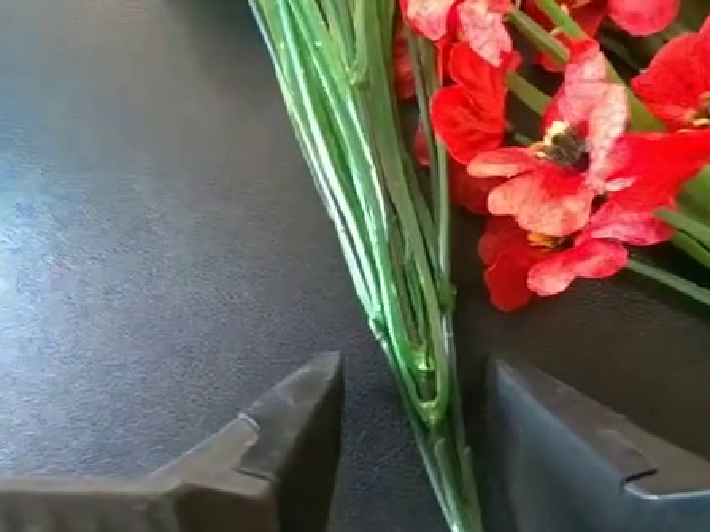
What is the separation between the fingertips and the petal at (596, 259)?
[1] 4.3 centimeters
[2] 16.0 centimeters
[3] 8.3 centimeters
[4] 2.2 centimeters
[1] 4.3 centimeters
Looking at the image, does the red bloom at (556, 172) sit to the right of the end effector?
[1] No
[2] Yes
[2] Yes
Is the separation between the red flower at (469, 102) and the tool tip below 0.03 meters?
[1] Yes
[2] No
[2] No
